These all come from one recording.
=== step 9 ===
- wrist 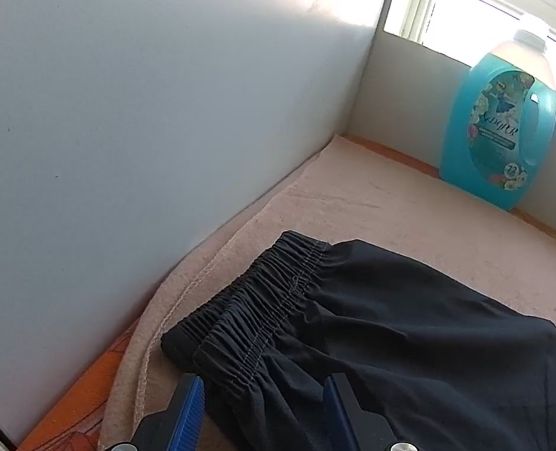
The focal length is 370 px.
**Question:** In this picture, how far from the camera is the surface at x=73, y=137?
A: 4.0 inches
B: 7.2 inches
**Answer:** A

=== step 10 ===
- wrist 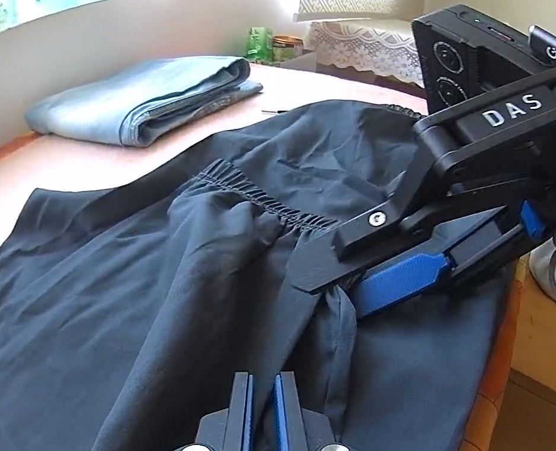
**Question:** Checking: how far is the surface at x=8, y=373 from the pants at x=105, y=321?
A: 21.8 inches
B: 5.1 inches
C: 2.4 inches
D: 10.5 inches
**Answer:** C

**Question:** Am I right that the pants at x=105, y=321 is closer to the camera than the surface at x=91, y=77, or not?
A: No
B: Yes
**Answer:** B

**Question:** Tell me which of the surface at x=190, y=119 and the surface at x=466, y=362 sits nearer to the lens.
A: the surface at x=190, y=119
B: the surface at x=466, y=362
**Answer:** B

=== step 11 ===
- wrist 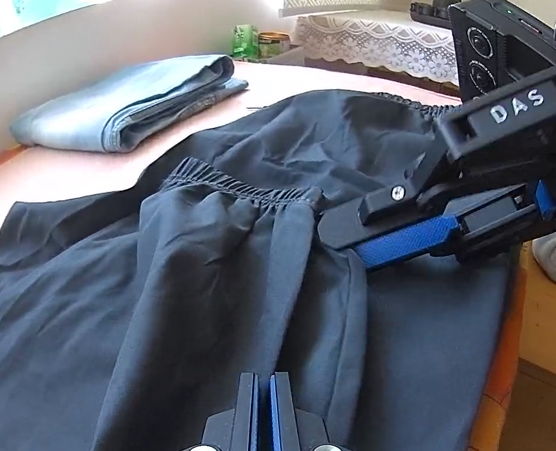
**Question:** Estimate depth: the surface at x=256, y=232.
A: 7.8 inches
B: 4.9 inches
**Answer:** A

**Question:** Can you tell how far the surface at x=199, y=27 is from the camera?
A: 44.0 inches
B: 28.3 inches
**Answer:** B

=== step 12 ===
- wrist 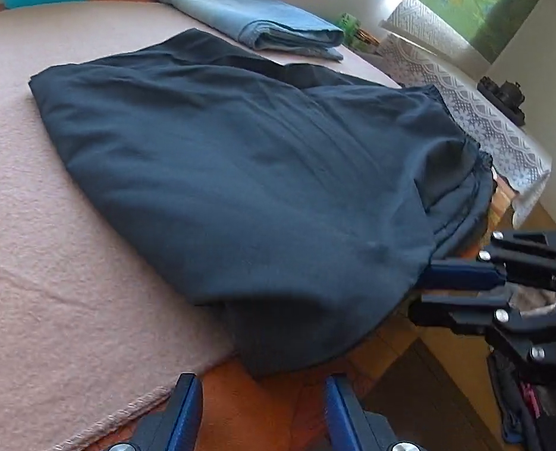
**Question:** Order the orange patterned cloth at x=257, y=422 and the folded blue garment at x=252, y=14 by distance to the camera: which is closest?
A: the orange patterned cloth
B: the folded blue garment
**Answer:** A

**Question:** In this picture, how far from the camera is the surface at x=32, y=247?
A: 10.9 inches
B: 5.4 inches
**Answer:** B

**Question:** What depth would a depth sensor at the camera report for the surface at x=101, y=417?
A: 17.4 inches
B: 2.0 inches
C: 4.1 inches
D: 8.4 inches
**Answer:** C

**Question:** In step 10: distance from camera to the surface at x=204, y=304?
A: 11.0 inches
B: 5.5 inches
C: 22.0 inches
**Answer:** B

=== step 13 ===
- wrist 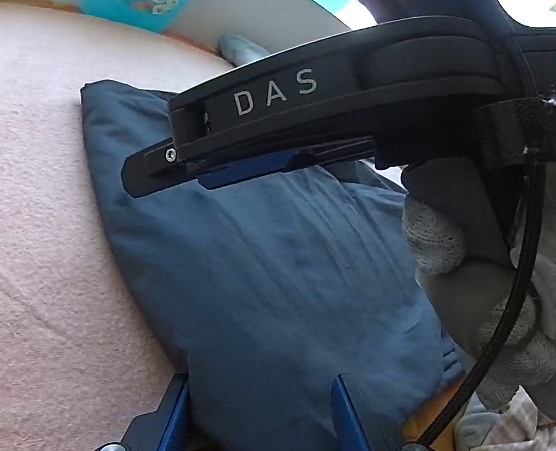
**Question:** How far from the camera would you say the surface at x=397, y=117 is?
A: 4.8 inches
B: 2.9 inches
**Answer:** B

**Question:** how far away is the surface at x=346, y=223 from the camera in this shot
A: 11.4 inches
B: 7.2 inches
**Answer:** A

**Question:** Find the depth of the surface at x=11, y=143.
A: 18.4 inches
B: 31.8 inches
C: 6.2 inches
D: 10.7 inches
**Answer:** C

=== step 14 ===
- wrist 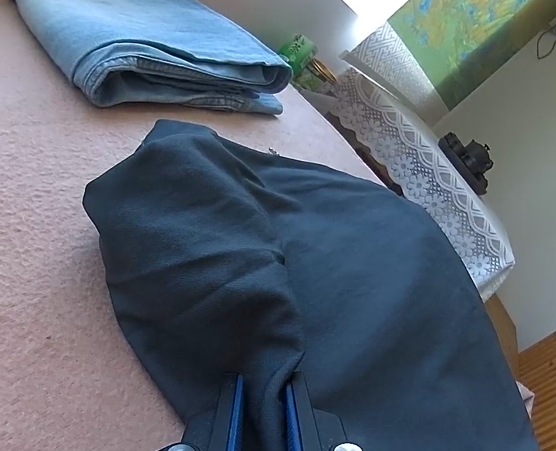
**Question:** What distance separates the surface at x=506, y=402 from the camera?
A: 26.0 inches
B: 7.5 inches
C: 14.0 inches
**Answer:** B

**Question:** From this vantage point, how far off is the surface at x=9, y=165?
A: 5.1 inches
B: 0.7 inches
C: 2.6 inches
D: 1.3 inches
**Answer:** A

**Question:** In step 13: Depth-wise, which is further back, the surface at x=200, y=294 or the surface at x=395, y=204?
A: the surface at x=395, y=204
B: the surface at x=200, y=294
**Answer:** A

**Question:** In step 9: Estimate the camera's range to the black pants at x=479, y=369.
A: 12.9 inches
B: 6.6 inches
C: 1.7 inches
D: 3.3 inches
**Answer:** B

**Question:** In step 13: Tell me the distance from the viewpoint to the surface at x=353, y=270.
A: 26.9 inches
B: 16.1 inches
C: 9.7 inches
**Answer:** C

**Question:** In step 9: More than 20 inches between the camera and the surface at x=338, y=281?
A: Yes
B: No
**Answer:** B

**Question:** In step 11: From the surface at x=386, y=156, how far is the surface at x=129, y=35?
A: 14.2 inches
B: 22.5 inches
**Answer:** B

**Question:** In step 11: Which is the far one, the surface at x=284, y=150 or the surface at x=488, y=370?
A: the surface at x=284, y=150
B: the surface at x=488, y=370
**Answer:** A

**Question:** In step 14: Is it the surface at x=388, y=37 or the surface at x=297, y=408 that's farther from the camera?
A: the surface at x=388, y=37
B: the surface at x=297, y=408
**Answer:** A

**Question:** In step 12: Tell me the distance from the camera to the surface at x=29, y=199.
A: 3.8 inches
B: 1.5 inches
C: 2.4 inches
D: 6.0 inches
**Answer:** D

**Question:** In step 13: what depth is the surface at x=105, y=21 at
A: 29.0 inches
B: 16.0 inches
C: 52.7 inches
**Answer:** B

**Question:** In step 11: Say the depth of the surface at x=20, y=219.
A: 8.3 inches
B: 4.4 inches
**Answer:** A

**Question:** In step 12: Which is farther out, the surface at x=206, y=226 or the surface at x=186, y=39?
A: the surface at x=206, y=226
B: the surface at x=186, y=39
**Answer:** B

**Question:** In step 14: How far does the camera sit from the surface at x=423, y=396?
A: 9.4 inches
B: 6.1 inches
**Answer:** B

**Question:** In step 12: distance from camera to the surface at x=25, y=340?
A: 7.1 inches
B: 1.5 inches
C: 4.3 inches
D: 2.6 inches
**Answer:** C

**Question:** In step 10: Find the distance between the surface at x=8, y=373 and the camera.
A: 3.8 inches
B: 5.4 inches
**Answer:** B

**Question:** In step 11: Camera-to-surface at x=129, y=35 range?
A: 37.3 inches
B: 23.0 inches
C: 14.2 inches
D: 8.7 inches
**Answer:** B

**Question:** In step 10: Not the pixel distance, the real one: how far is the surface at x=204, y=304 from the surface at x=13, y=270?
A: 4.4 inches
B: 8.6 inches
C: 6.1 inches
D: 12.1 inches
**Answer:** C

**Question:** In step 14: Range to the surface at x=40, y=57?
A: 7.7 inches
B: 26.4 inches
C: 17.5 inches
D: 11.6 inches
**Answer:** A

